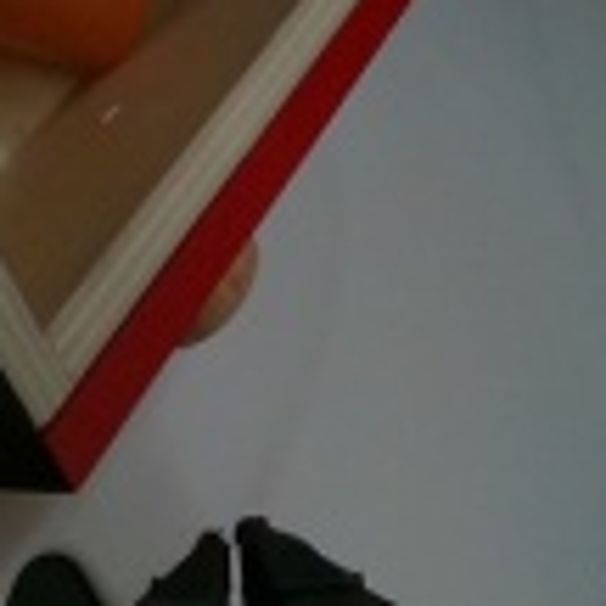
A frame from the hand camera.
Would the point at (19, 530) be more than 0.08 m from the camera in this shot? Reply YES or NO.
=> YES
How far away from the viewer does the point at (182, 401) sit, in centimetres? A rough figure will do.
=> 22 cm
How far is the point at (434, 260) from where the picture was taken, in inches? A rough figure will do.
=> 11 in
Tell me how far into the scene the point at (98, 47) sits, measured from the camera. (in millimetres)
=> 183 mm
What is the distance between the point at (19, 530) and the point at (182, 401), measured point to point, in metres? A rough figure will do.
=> 0.05 m
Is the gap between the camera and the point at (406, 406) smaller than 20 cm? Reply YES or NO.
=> NO
